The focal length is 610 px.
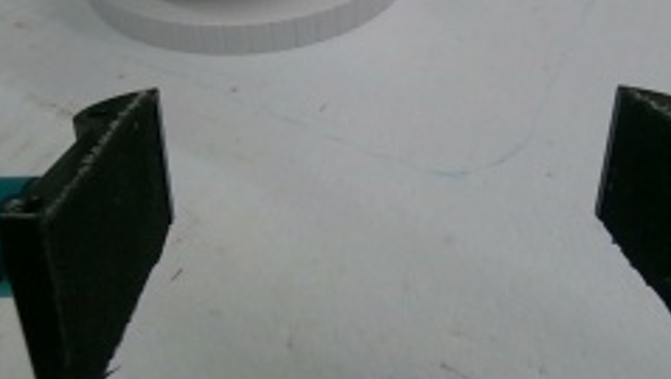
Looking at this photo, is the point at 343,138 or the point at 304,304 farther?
the point at 343,138

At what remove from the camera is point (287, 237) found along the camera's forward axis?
19.5 cm

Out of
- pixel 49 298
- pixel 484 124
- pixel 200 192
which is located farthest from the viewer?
pixel 484 124

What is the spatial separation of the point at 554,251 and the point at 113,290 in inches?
5.59

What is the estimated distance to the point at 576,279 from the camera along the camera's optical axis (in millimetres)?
183

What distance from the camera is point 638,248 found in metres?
0.101

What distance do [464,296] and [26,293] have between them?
0.429 ft

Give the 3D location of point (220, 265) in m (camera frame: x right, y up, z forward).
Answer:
(-0.035, -0.023, 0.189)

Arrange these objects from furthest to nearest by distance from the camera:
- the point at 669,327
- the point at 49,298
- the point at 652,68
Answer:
the point at 652,68
the point at 669,327
the point at 49,298

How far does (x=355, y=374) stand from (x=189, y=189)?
0.086 meters

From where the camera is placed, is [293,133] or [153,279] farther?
[293,133]

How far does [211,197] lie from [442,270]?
8.0cm

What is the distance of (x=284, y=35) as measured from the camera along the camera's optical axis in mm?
258

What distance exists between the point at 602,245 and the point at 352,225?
3.08 inches

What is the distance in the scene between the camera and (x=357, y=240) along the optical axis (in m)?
0.194

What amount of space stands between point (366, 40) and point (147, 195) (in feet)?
0.596

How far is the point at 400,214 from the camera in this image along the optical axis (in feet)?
0.659

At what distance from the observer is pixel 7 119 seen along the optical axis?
0.235 meters

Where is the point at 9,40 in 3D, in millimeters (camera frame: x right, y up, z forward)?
(-146, 67, 270)

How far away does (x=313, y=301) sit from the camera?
0.180 m

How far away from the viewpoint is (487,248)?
19.1 cm

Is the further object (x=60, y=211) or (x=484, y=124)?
(x=484, y=124)

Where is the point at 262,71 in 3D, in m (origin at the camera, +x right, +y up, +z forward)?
(-0.030, 0.049, 0.252)
